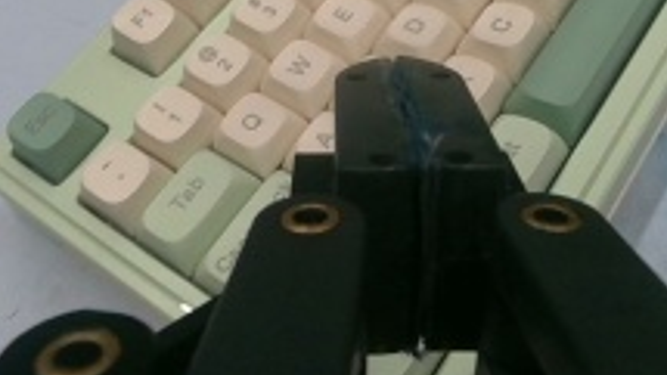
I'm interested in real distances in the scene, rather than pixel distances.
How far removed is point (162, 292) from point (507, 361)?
0.307ft

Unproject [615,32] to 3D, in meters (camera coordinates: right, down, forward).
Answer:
(0.066, -0.036, 0.153)

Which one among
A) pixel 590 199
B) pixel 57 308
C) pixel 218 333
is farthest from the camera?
pixel 57 308

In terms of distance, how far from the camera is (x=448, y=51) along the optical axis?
165mm

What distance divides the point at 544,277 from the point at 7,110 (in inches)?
8.41

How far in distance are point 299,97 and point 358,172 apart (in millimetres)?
83

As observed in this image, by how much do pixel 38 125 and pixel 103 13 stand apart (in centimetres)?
9.1

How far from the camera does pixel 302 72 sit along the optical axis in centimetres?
16.5

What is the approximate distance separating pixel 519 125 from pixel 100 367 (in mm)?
109

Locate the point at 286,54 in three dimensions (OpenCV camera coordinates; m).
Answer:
(-0.012, -0.034, 0.169)

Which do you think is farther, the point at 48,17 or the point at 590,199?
the point at 48,17

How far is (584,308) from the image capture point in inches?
2.44

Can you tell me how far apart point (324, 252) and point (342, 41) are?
0.349 feet

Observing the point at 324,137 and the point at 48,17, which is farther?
the point at 48,17

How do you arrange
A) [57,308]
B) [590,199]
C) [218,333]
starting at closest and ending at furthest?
[218,333] → [590,199] → [57,308]

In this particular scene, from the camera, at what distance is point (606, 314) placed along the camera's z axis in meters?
0.061

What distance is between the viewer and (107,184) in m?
0.158

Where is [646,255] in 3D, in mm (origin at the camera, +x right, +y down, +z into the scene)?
(73, 16, 154)

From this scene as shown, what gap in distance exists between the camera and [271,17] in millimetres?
174

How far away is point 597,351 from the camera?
0.187ft

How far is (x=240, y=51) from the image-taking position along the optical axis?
0.170 m

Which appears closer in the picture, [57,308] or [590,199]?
[590,199]

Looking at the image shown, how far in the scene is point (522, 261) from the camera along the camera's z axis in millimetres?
69
